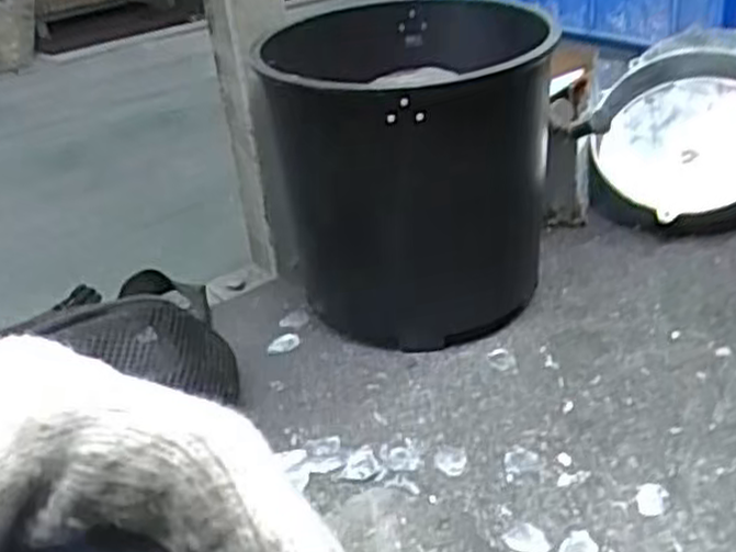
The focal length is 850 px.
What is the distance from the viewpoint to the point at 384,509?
386 millimetres

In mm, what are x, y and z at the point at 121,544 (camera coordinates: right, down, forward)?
(-50, 55, 175)

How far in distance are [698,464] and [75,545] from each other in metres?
0.348

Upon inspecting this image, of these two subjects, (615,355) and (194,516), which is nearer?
(194,516)

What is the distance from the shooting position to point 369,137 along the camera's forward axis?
47.4cm

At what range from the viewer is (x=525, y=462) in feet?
1.464

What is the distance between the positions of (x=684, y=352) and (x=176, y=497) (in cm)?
42.5

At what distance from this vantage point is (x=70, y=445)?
0.530ft

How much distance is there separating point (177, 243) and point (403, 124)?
0.440 meters

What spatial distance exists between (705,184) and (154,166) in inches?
22.65

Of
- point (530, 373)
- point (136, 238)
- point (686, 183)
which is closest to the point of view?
point (530, 373)

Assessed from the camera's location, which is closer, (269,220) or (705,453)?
(705,453)

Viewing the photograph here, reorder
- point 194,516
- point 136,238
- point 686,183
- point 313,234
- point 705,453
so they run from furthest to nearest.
1. point 136,238
2. point 686,183
3. point 313,234
4. point 705,453
5. point 194,516

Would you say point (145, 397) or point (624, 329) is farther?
point (624, 329)

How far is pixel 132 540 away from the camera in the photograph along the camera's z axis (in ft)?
0.572

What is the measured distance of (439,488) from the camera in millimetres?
437

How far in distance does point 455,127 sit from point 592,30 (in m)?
0.782

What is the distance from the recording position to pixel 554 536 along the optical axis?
15.85 inches

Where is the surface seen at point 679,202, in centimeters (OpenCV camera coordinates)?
(23.4, -5.5, 63.7)

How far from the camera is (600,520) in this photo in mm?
407

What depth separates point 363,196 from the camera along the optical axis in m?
0.516

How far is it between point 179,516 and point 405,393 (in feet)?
1.178

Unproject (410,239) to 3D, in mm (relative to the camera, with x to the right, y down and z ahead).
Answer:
(27, -23, 535)
